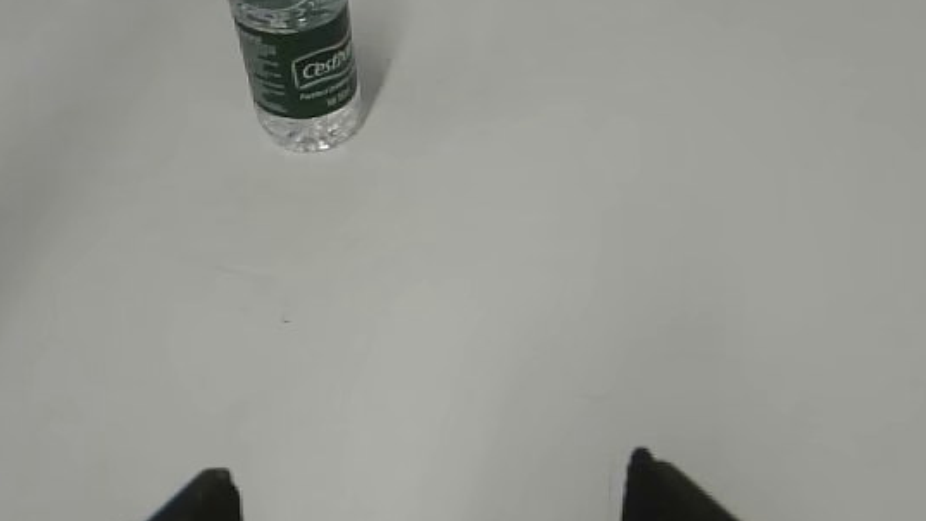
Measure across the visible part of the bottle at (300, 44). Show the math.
Real size ~ 5.7 cm
Endpoints: (242, 54), (351, 37)
Apparent size = sqrt((351 - 242)**2 + (54 - 37)**2) = 110 px
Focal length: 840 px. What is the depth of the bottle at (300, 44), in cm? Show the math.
Distance = focal length * real size / apparent size = 840 * 5.7 / 110 = 43.5 cm
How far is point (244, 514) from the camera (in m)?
0.350
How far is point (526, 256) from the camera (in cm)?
43.2
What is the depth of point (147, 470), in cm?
36.3
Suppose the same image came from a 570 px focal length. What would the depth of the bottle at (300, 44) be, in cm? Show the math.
Distance = focal length * real size / apparent size = 570 * 5.7 / 110 = 29.5 cm
